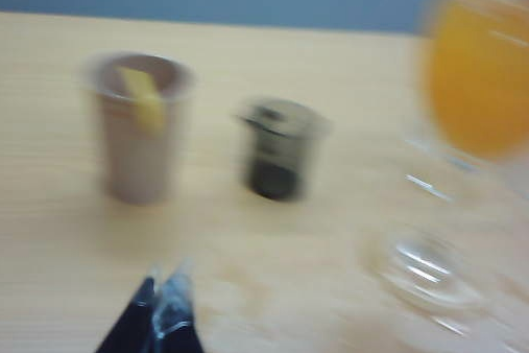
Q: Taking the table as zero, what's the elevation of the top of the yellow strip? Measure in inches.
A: The top of the yellow strip is 4.2 inches above the table.
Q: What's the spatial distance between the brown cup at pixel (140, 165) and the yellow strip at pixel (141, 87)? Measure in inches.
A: The 3D distance between the brown cup at pixel (140, 165) and the yellow strip at pixel (141, 87) comes to 2.6 inches.
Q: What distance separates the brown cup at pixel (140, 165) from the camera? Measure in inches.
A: The z-distance from the camera to the brown cup at pixel (140, 165) is 12.8 inches.
